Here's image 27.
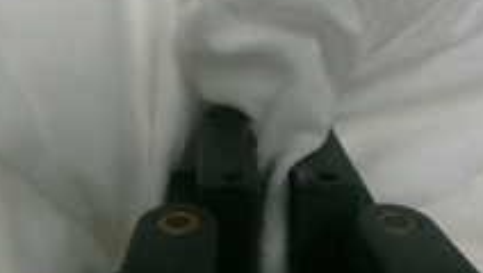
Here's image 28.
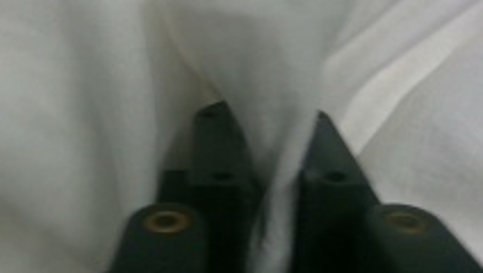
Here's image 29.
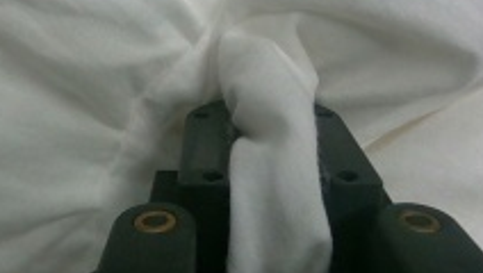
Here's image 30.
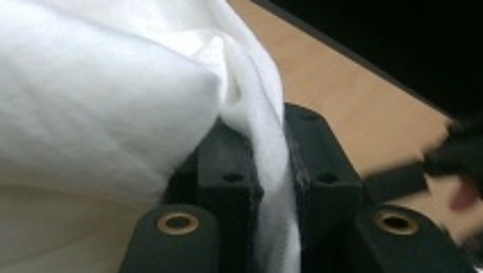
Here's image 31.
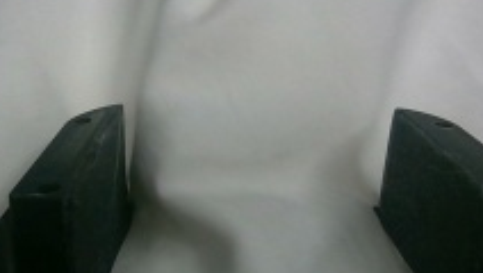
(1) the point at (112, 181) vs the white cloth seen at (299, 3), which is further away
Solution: the white cloth seen at (299, 3)
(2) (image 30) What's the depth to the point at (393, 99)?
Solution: 525 millimeters
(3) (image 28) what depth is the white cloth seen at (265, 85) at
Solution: 105 millimeters
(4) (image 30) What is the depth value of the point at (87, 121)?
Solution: 96 millimeters
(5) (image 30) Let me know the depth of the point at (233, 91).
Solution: 101 millimeters
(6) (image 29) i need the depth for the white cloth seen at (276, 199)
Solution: 84 millimeters
